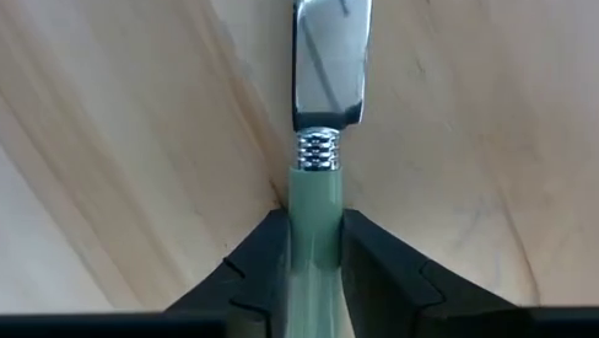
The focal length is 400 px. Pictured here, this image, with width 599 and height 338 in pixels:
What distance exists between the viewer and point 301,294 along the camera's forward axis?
0.089 meters

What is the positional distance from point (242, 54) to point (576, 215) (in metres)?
0.080

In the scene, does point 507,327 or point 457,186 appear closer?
point 507,327

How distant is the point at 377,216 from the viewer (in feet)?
0.296

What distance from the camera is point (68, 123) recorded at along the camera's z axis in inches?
3.35

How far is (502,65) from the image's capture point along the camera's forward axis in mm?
80

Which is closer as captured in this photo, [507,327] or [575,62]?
[507,327]

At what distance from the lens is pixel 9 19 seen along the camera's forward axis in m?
0.079

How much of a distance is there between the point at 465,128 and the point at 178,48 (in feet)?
0.201

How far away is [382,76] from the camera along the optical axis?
79 mm

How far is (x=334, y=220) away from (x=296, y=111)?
0.081 ft

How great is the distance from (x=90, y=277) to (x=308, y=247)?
0.177 feet

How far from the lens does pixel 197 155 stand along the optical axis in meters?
0.087

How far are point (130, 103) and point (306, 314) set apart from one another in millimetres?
60

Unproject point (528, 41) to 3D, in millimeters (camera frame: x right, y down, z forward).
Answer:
(45, -25, 79)

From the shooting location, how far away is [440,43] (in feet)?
0.257

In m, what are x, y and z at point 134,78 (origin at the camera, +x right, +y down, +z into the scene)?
(-0.035, -0.019, 0.082)

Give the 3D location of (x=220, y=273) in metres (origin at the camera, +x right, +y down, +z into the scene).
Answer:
(-0.014, 0.018, 0.070)

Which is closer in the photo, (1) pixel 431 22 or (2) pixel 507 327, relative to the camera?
(2) pixel 507 327

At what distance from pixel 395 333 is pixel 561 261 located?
0.163 ft

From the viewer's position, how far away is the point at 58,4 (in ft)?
0.257
